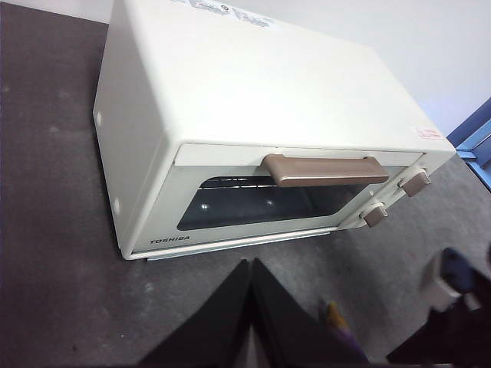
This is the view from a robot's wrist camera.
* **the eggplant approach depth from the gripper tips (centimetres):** 22
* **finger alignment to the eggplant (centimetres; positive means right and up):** +10, -23
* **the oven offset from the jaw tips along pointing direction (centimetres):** 17
